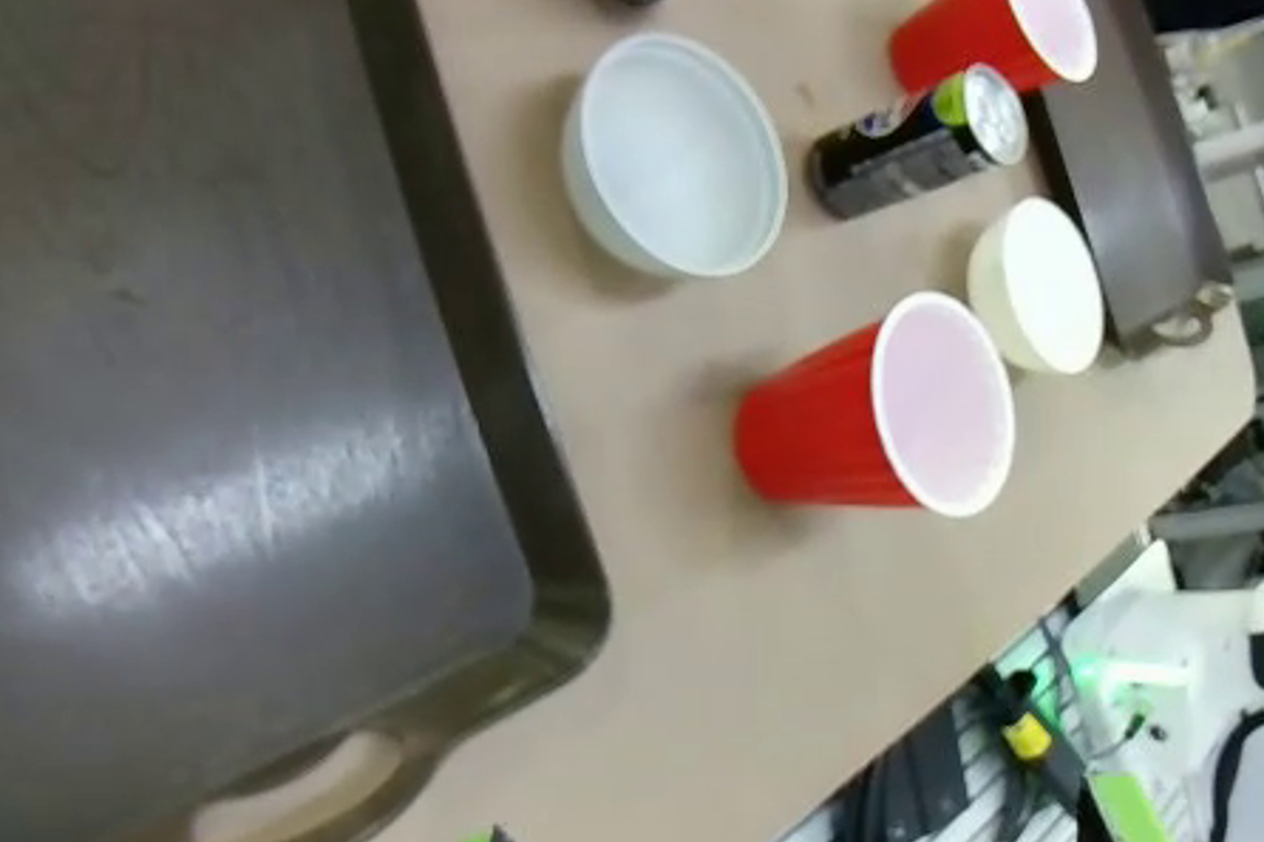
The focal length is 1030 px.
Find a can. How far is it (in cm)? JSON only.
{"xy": [916, 146], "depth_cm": 49.9}
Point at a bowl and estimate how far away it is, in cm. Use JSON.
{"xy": [673, 151], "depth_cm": 47.7}
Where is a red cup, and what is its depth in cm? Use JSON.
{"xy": [1018, 15], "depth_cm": 55.2}
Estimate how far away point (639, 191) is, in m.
0.468
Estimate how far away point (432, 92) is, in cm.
38.1
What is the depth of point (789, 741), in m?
0.488
